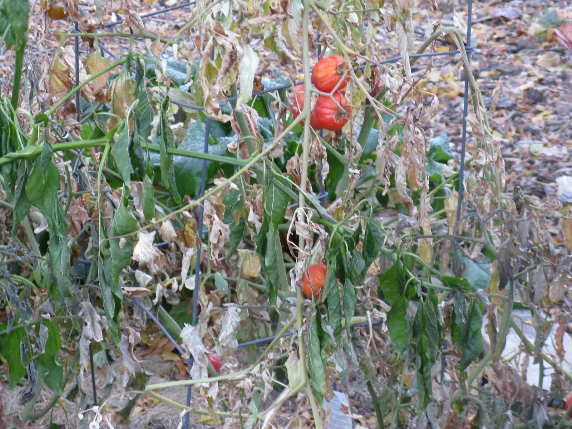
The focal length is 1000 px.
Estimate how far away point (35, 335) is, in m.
1.579
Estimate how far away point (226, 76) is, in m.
1.321
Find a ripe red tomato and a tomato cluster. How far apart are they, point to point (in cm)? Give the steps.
Ripe red tomato: at (300, 107), depth ≈ 152.5 cm
Tomato cluster: at (326, 104), depth ≈ 147.0 cm
Difference across the image ≈ 3.7 cm
Depth difference = 152.5 − 147.0 = 5.5 cm
Total distance = √(difference across the image² + depth difference²) = √(3.7² + 5.5²) = 6.6 cm
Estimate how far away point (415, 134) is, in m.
1.422
